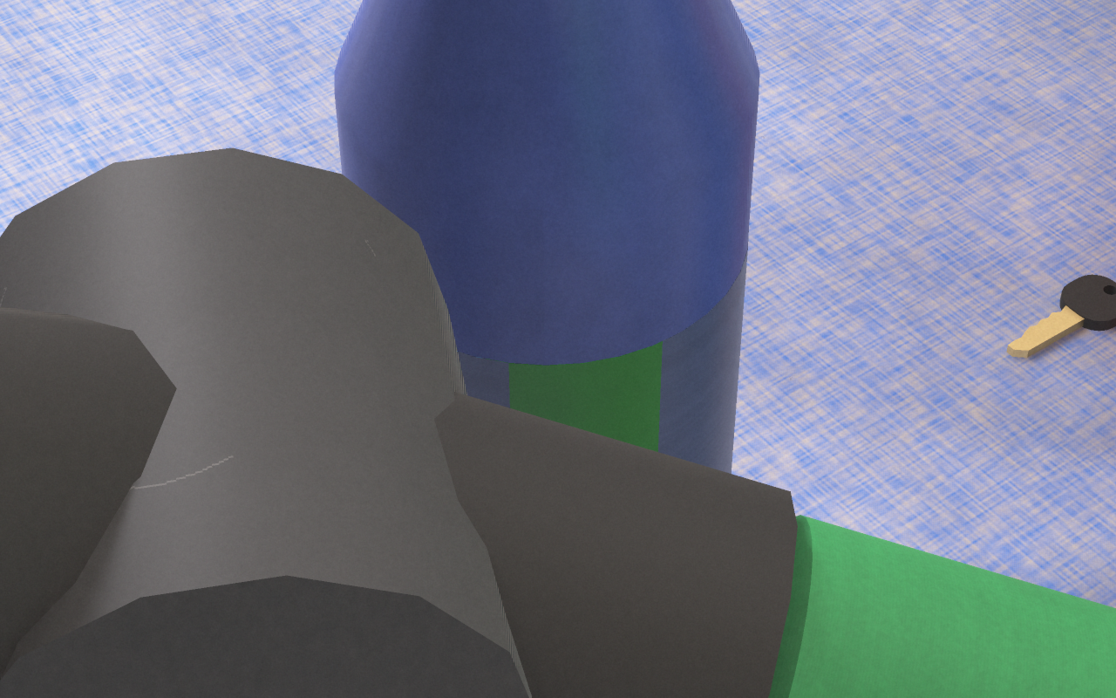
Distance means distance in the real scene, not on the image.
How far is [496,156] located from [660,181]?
0.092ft

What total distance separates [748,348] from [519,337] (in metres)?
0.233

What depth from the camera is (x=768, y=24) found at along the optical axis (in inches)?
28.25

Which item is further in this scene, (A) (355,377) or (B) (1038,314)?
(B) (1038,314)

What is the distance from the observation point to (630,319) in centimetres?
38.0

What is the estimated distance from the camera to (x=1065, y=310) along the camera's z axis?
611 mm

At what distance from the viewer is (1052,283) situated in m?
0.624

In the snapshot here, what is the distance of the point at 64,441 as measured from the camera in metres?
0.242

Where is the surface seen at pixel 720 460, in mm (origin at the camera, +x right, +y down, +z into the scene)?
(32, 22, 431)

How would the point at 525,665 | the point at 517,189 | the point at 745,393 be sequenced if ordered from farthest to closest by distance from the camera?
1. the point at 745,393
2. the point at 517,189
3. the point at 525,665

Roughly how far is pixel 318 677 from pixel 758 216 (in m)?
0.414

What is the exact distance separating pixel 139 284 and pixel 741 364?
1.134ft

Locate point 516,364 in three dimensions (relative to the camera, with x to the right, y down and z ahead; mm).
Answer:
(-7, 3, 384)

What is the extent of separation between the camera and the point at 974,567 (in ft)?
0.953

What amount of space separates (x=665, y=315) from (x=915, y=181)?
0.292 meters

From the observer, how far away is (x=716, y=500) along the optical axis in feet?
0.907

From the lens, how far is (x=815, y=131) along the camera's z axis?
676mm

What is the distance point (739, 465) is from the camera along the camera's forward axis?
57.2cm

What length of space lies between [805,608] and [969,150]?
420mm

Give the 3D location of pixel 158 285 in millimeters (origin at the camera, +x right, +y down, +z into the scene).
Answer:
(-50, -8, 270)

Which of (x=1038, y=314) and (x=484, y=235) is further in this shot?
(x=1038, y=314)

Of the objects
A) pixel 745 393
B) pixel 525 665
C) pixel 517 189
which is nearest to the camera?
pixel 525 665
